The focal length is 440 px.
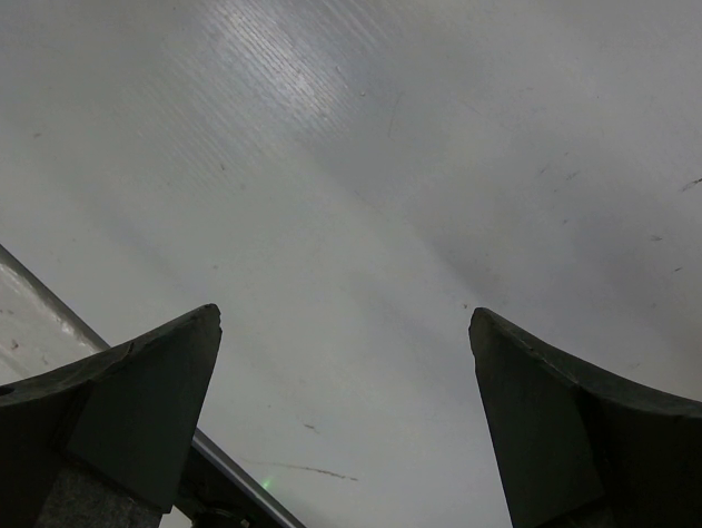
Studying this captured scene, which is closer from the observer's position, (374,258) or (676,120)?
(676,120)

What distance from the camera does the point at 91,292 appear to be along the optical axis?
336 mm

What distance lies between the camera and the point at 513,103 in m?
0.20

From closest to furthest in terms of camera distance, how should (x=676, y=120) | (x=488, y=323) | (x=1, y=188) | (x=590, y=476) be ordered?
(x=590, y=476), (x=488, y=323), (x=676, y=120), (x=1, y=188)

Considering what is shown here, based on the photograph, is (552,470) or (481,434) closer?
(552,470)

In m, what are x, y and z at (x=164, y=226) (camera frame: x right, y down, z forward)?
(-0.124, -0.025, 0.290)

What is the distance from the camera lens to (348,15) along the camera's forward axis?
0.21m

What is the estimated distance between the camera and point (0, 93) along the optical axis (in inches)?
11.17

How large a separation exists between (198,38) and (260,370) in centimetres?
21.5

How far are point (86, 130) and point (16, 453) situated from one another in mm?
268

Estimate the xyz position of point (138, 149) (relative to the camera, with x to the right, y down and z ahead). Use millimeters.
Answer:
(-132, -71, 271)

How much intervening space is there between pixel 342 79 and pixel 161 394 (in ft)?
0.57

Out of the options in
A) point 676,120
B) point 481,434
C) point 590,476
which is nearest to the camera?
point 590,476

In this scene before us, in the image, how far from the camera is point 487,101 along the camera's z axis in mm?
204

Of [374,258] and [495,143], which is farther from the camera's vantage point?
[374,258]

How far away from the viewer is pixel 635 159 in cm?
19.6

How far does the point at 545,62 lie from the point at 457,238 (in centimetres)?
9.3

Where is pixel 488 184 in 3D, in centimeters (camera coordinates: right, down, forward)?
(7.0, -4.0, 22.0)

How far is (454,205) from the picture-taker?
0.751 feet

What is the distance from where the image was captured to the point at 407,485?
1.060ft

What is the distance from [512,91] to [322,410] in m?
0.24

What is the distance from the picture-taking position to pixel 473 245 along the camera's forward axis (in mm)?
235

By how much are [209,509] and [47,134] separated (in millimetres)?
320
